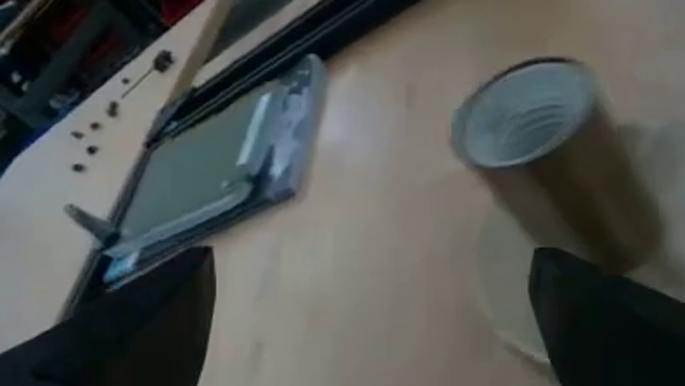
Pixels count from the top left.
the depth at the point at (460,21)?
14.5 in

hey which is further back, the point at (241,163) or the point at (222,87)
the point at (222,87)

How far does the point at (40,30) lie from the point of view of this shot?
139.6 in

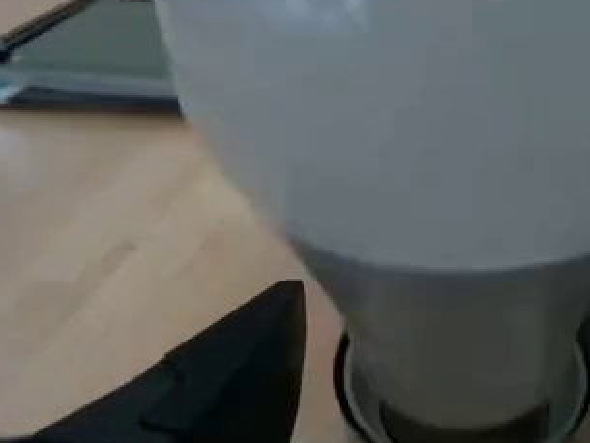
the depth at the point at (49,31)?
19.0 in

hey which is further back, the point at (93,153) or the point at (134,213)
the point at (93,153)

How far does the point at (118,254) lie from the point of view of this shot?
10.8 in

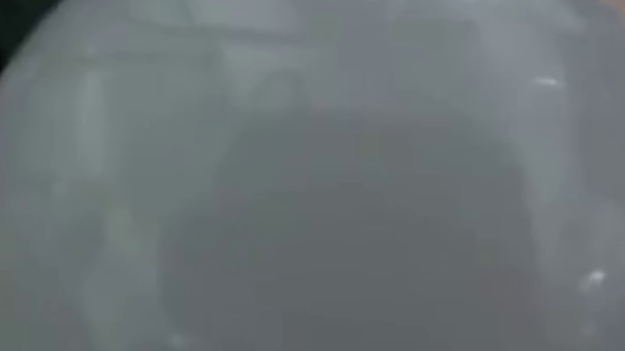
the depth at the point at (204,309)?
2.0 in

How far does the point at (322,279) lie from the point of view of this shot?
2.1 in

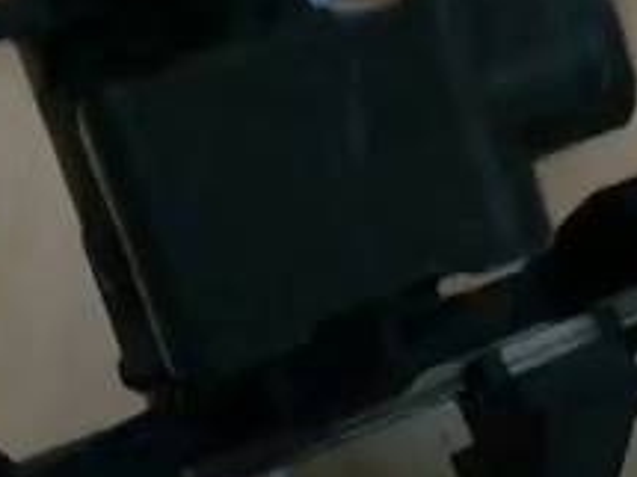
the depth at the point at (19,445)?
9.4 in

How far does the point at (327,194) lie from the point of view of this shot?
4.2 in

